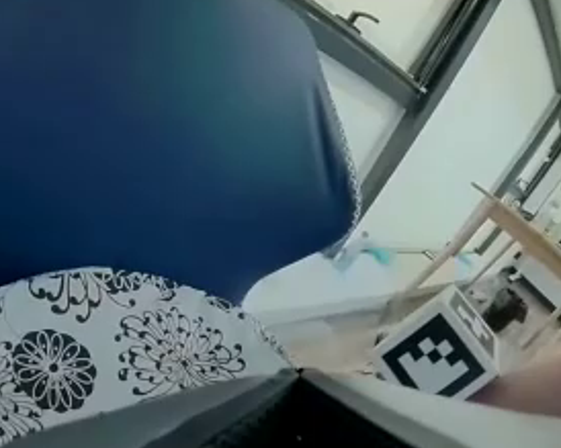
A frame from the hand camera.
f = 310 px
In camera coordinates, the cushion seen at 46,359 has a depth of 0.232 m.
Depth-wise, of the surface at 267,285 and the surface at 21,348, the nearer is the surface at 21,348.
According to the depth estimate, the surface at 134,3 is 0.209 m from the camera.
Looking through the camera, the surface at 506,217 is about 1.076 m away.
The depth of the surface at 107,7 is 0.199 m.
